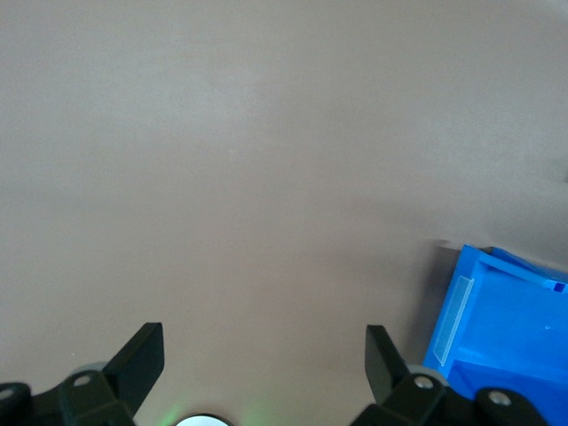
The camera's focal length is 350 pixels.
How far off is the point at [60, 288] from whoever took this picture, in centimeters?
64.8 centimeters
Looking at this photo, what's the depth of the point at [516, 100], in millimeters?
536 millimeters
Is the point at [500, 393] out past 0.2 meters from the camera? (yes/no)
No
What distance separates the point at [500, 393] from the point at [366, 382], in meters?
0.616 meters
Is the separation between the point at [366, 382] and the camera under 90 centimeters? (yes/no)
Yes
